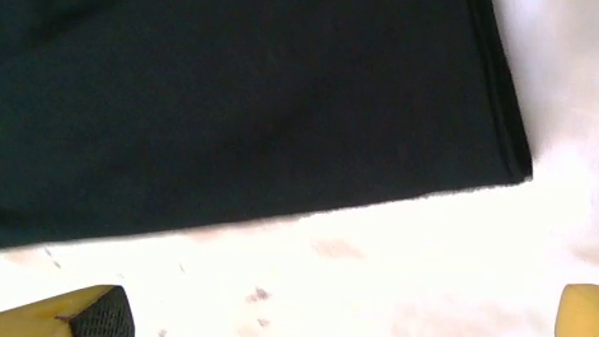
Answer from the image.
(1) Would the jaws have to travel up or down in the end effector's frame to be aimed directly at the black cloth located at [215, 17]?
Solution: up
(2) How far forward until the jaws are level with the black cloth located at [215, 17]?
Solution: 107 millimeters
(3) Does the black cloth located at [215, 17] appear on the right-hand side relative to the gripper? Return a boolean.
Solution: false
